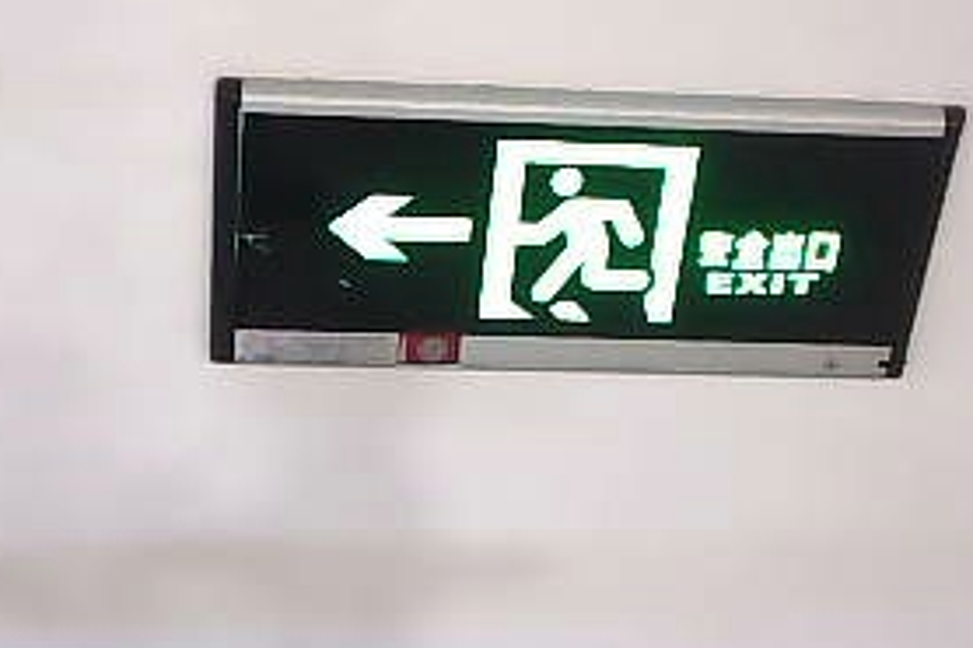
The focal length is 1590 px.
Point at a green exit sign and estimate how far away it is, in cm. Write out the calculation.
Pixel: (400, 225)
Endpoints: (214, 219), (927, 243)
Size in pixels = √((927 - 214)² + (243 - 219)²) = 713 px
Physical size ≈ 37.2 cm
Depth = focal length · physical size / size in pixels = 1590 · 37.2 / 713 = 83.0 cm
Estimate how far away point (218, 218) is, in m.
0.801
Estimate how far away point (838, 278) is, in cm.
84.4
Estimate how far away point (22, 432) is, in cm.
85.7
